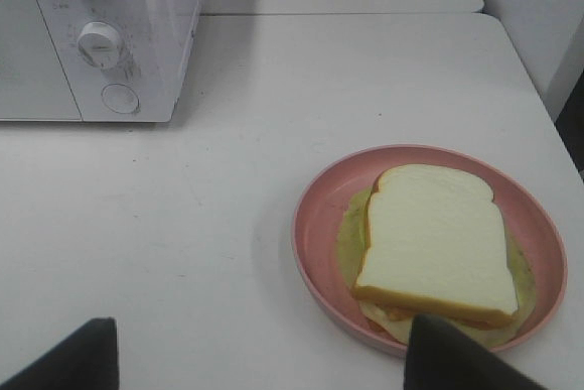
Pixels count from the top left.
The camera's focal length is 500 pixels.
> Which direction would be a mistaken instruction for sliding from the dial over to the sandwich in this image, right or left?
left
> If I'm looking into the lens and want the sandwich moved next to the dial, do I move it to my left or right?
right
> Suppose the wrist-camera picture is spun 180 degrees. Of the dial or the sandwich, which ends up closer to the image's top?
the sandwich
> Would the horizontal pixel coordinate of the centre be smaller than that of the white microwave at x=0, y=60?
no
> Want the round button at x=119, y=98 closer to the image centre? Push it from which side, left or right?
left
